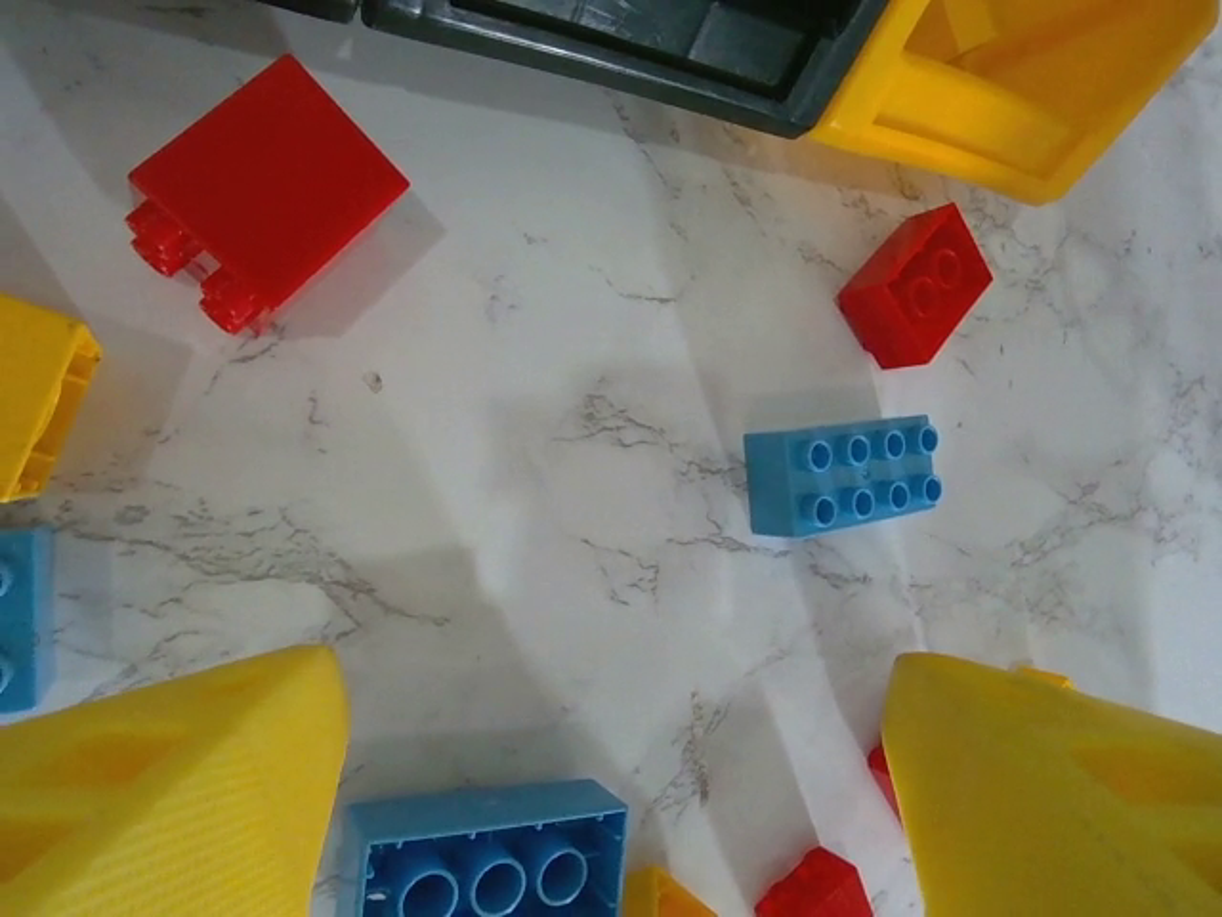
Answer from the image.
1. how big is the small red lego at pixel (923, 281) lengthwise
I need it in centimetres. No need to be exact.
Roughly 5 centimetres at its longest.
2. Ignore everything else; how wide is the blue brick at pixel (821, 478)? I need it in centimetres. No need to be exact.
About 3 centimetres, judging by the image.
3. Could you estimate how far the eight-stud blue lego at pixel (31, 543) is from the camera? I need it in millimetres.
It's roughly 128 millimetres from the lens.
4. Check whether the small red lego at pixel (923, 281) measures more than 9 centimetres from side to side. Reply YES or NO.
NO.
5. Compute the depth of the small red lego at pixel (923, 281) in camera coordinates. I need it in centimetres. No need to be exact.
The small red lego at pixel (923, 281) sits about 24 centimetres away.
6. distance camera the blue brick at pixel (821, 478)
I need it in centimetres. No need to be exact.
Its depth is about 22 centimetres.
